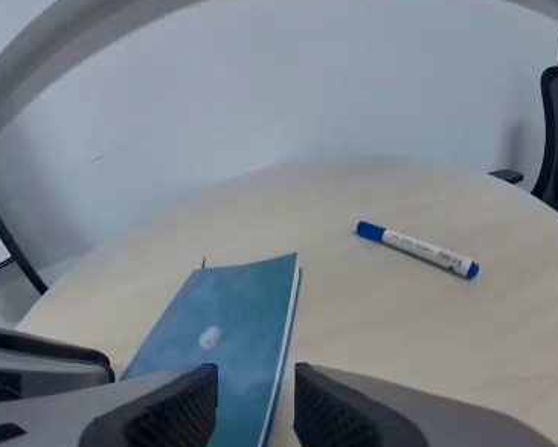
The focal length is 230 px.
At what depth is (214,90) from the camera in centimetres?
68.1

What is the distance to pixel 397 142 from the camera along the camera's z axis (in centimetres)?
80.5

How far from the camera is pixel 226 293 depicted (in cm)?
23.4

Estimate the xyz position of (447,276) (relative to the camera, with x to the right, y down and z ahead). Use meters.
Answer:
(0.167, 0.049, 0.200)

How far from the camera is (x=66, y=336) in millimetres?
232

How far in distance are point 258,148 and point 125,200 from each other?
1.800 ft

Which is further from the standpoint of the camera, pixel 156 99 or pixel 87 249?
pixel 87 249

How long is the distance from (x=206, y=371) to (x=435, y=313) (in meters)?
0.185

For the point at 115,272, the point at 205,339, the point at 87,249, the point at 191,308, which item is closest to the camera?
the point at 205,339

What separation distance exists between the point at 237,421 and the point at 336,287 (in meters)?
0.150

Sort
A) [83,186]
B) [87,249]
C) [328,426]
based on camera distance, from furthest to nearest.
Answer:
[87,249], [83,186], [328,426]

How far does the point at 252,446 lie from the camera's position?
10.4 cm

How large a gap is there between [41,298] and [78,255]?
2.053 ft

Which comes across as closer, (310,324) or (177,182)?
(310,324)

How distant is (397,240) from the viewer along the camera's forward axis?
25.2 cm

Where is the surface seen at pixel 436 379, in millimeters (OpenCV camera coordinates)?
(112, 102, 123)

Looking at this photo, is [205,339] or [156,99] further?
[156,99]

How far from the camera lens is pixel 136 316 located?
0.806 feet

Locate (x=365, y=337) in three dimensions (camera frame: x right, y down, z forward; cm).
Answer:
(7.1, 9.0, 16.7)

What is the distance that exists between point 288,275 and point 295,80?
695 mm

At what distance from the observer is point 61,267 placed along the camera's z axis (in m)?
0.874

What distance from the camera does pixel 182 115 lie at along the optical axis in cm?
69.8

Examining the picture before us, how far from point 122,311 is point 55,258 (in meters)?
1.084
